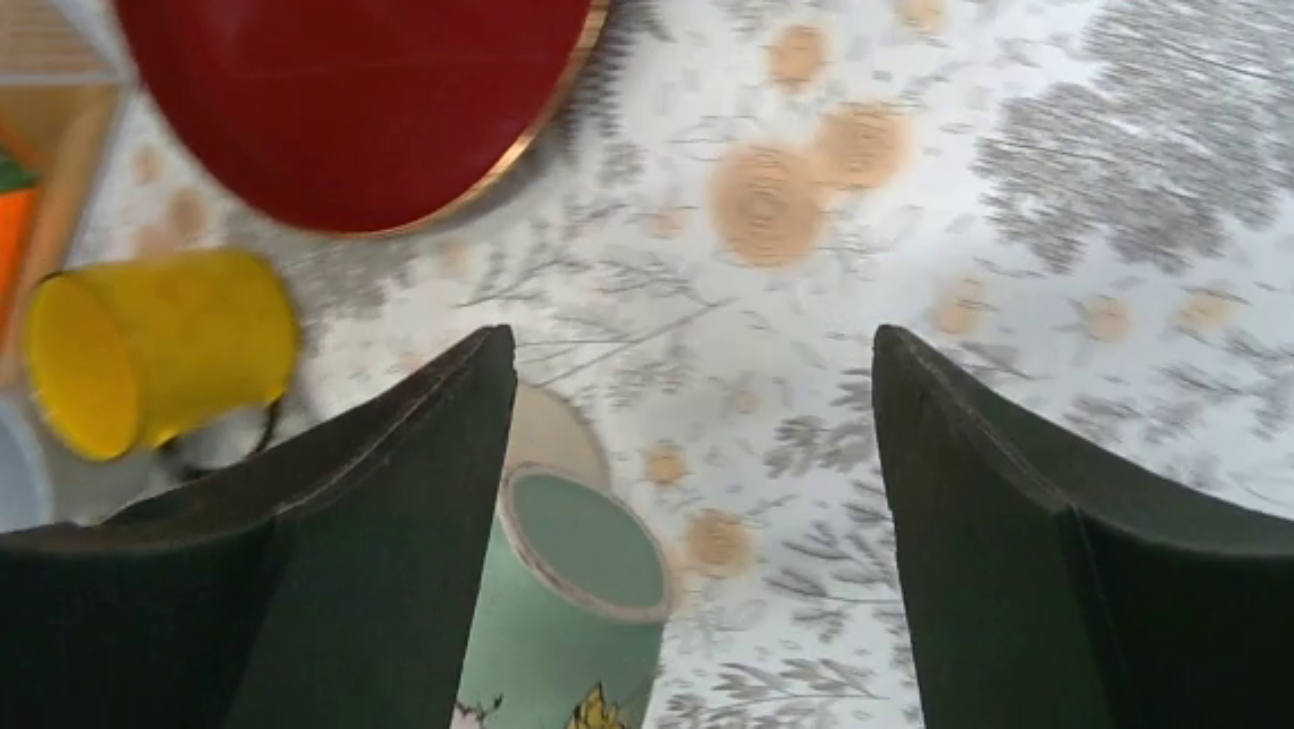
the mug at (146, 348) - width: 8 cm
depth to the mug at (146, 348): 38 cm
